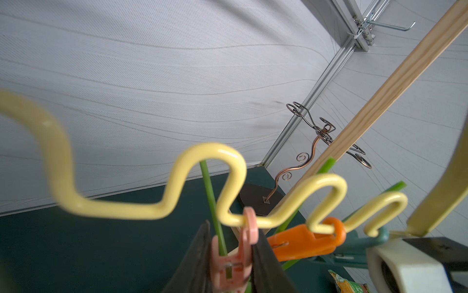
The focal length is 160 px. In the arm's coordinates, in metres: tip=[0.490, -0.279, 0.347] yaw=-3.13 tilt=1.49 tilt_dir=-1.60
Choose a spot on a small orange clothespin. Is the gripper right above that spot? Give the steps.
Small orange clothespin: at (239, 261)
Spot straight below the gripper: (231, 234)
Error right in the picture ≈ 0.002 m
Error up in the picture ≈ -0.015 m
Picture right, in the arm's axes = (cos(yaw), sin(yaw)) = (cos(-3.13), sin(-3.13)) = (-1.000, -0.012)
Picture up, in the arm's axes = (-sin(yaw), cos(yaw)) = (0.012, -1.000)
Move = error right × picture right + error up × picture up = 0.002 × (-1.000, -0.012) + (-0.015) × (0.012, -1.000) = (-0.002, 0.015) m
Target = tip + move = (0.490, -0.279) + (-0.002, 0.015) = (0.488, -0.264) m
Length of the move = √((-0.002)² + 0.015²) = 0.015 m
Lined up (within 0.02 m)? 0.015 < 0.02, so yes
